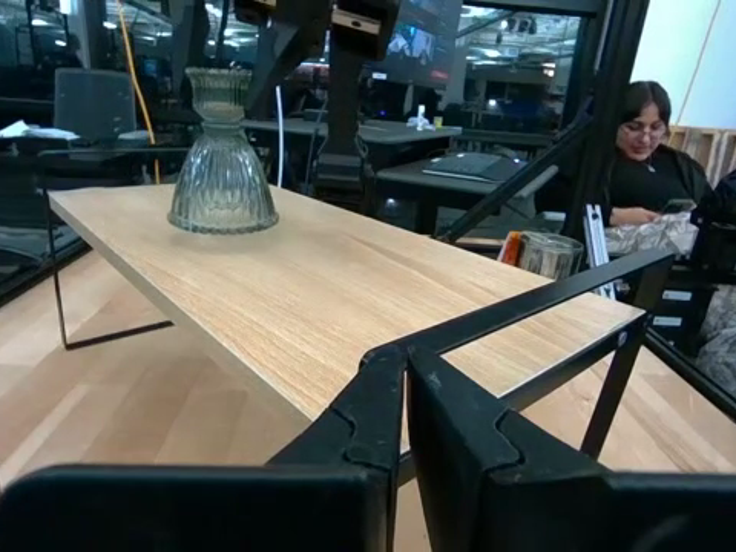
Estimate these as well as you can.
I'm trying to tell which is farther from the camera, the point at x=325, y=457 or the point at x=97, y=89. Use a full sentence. Looking at the point at x=325, y=457 and the point at x=97, y=89, the one further back is the point at x=97, y=89.
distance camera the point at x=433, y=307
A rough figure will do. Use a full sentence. The point at x=433, y=307 lies at roughly 0.24 m from the camera.
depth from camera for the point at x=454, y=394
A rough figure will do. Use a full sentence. Along the camera's viewing axis, the point at x=454, y=394 is 0.08 m out.
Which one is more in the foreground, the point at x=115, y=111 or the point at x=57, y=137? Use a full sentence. When the point at x=115, y=111 and the point at x=57, y=137 are compared by distance to the camera, the closer is the point at x=57, y=137.
